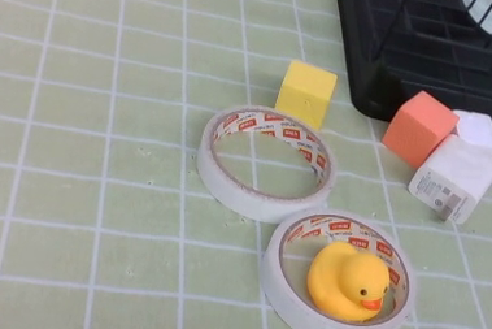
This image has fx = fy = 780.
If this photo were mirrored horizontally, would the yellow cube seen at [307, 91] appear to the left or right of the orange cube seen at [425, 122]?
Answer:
Right.
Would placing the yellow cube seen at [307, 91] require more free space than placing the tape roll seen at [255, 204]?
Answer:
No.
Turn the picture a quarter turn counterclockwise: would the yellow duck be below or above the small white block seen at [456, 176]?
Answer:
Below.
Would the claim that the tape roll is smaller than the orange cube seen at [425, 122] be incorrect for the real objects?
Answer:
Yes.
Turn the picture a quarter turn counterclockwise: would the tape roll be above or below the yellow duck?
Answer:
Below.
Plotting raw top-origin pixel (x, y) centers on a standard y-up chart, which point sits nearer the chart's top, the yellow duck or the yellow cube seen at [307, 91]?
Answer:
The yellow duck.
